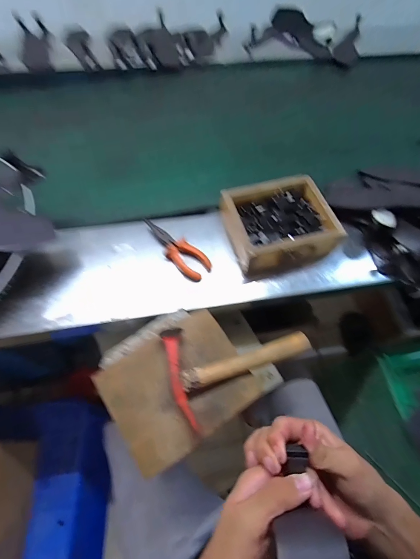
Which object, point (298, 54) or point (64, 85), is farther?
point (298, 54)

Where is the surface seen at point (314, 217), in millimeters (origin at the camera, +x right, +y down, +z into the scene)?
(188, -112, 514)

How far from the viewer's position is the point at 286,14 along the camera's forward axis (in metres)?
0.952

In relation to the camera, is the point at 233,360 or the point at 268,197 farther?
the point at 268,197

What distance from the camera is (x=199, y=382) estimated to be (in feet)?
1.227

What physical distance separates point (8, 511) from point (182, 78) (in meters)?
1.188

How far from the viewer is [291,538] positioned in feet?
0.652

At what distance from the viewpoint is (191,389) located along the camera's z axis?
14.69 inches

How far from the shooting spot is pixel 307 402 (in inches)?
26.21

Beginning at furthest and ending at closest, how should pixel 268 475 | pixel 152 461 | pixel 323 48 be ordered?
1. pixel 323 48
2. pixel 152 461
3. pixel 268 475

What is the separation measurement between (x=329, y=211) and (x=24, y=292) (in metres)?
0.551

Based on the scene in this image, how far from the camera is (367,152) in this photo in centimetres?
75.0

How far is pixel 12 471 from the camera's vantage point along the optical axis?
2.167ft

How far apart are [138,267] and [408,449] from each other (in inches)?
27.05

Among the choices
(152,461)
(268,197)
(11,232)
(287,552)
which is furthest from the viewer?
(268,197)

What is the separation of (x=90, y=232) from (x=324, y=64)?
2.921 ft

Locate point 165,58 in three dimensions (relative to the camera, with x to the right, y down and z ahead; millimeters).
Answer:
(-131, -645, 829)

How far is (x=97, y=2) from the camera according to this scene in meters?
1.347

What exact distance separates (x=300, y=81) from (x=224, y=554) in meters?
1.088

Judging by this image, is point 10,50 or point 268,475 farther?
point 10,50

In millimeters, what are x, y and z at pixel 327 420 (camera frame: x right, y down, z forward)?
(262, 317, 636)

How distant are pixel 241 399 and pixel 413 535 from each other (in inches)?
8.10

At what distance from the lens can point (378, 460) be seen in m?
0.716
